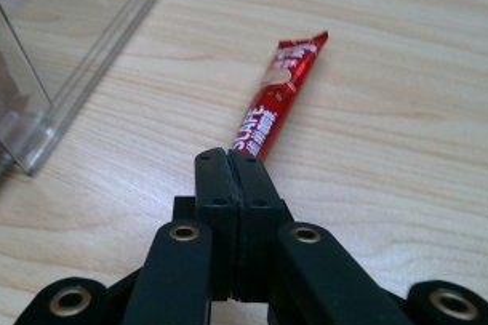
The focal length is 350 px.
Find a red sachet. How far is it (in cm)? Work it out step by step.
Location: (274, 96)
Edges: (262, 81), (295, 98)
Size in the image = √((295 − 262)² + (98 − 81)²) = 37 px
True size ≈ 1.8 cm
Distance from the camera = focal length × true size / size in the image = 350 × 1.8 / 37 = 17.0 cm
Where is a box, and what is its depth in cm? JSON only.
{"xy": [21, 112], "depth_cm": 13.7}
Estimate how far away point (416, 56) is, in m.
0.18
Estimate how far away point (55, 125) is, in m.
0.16
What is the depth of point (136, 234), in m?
0.14
